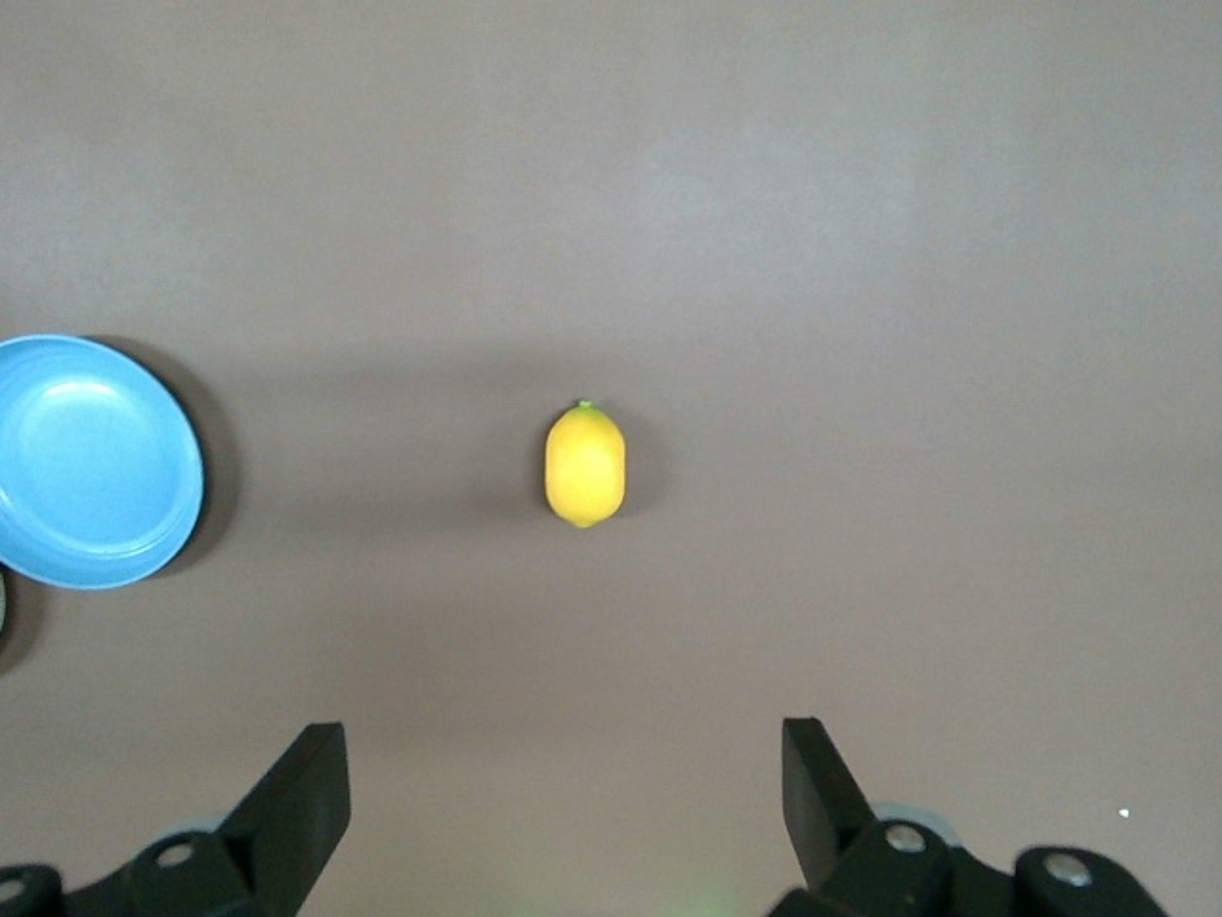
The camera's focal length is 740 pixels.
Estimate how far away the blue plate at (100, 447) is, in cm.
58.3
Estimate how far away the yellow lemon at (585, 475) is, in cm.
54.3
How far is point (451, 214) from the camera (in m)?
0.537
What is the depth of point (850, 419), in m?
0.571
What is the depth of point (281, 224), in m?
0.539
